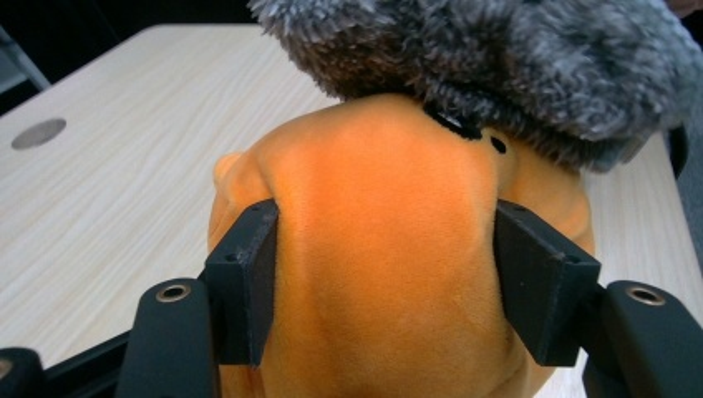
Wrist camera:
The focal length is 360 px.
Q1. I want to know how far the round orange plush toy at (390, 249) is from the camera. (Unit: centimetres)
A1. 7.8

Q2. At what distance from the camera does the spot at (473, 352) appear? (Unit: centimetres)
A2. 7.8

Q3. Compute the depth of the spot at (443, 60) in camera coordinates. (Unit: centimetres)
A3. 9.7

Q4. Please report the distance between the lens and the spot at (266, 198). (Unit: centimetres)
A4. 9.2

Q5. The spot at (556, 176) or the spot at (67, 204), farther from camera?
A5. spot at (67, 204)

